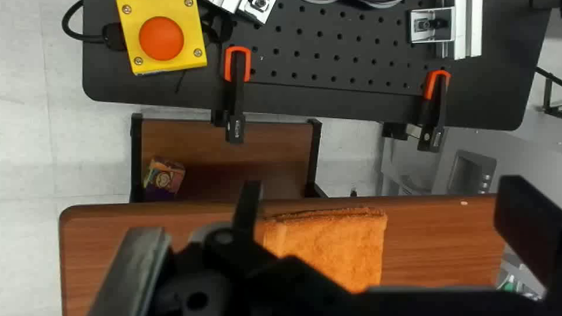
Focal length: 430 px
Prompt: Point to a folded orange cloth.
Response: column 334, row 249

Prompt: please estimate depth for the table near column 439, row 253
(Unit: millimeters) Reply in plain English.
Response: Seen from the camera, the table near column 439, row 253 lies at a depth of 599 millimetres.

